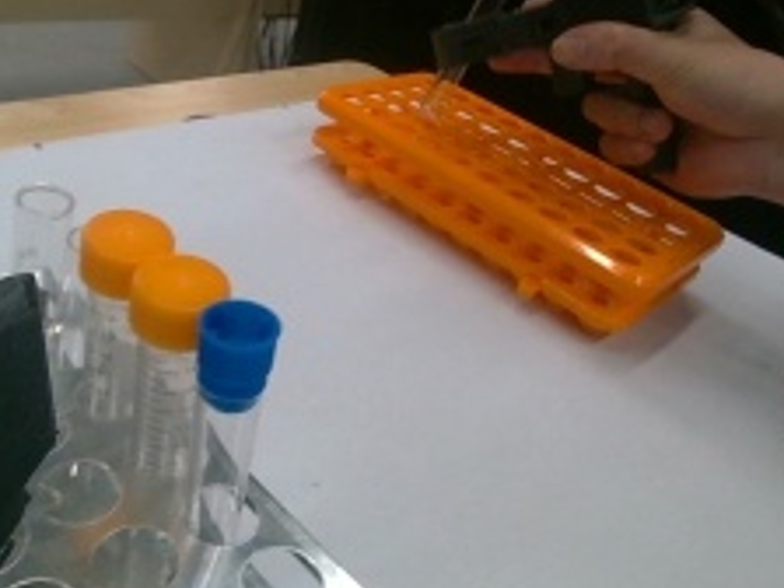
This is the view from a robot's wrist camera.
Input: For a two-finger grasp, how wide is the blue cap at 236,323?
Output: 14 mm
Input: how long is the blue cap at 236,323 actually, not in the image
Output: 22 mm
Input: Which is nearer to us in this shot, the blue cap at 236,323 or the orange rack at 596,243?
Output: the blue cap
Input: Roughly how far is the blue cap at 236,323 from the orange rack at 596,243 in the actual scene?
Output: 291 mm
